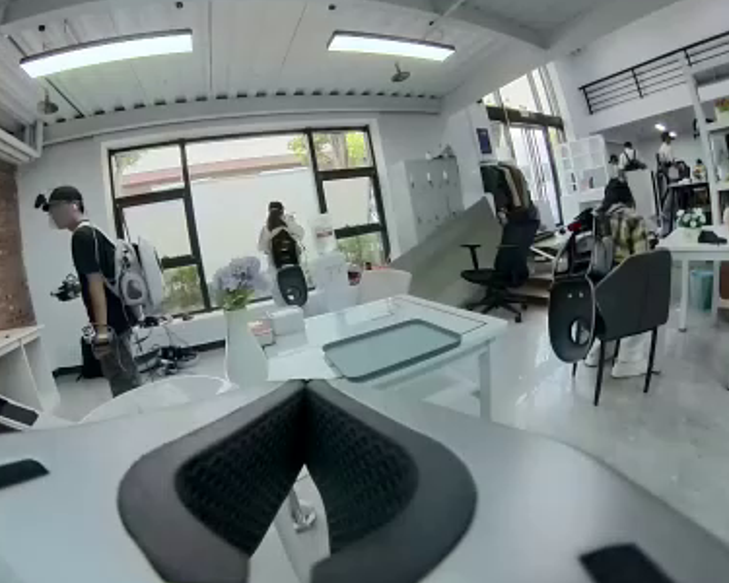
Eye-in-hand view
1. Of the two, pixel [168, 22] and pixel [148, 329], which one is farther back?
Pixel [148, 329]
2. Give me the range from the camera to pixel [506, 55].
2.86 m
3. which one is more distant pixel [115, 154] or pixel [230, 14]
Pixel [115, 154]
